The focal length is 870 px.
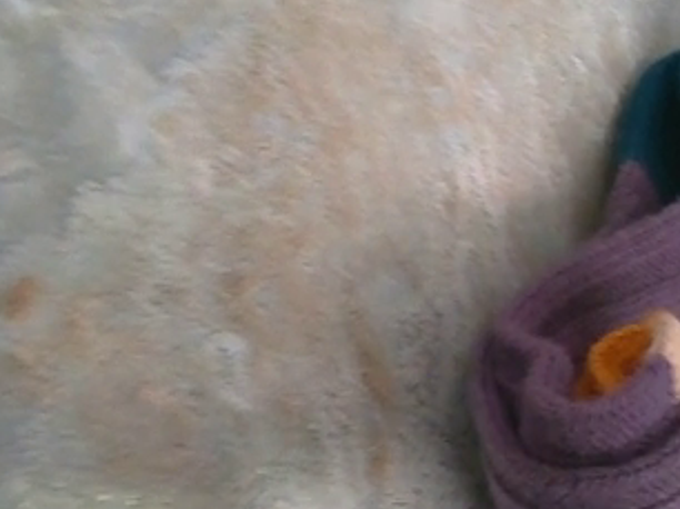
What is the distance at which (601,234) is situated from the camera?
0.497 ft

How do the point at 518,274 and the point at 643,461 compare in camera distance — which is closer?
the point at 643,461

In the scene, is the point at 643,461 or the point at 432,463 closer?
the point at 643,461

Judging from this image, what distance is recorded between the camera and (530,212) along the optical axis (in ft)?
0.476

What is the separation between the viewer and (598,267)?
133 mm

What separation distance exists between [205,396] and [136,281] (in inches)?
0.65

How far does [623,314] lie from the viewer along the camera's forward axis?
13.2 cm

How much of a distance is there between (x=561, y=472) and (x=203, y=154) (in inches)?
2.45

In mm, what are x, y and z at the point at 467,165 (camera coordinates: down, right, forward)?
(-14, 20, 137)

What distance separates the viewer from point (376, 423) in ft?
0.408

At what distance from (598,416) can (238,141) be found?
58 millimetres

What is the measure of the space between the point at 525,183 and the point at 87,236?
7.4 cm

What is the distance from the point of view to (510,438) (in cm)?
12.1

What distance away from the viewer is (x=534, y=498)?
0.116 m

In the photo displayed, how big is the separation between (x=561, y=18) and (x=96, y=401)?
3.97 inches

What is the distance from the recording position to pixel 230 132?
0.112 meters

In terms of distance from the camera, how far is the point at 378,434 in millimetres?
125

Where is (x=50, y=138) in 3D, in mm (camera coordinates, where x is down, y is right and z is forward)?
(-12, -31, 99)

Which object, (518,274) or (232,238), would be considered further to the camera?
(518,274)

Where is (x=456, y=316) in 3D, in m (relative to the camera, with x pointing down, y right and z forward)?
(0.010, 0.018, 0.134)

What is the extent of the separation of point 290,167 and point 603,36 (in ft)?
0.241
